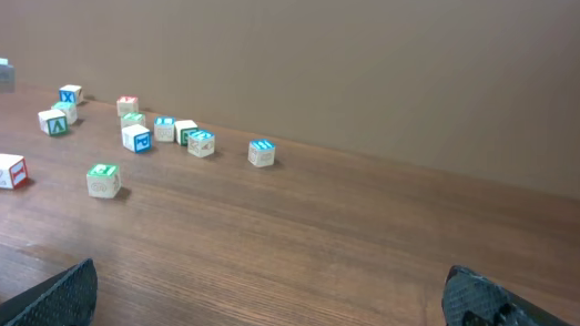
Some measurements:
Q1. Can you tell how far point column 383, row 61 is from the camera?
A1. 56 cm

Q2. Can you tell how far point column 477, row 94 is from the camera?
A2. 56 cm

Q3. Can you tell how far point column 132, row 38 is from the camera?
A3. 63 cm

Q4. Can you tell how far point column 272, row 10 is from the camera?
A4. 56 cm

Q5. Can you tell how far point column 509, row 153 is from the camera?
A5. 59 cm

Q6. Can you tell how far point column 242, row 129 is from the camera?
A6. 67 cm

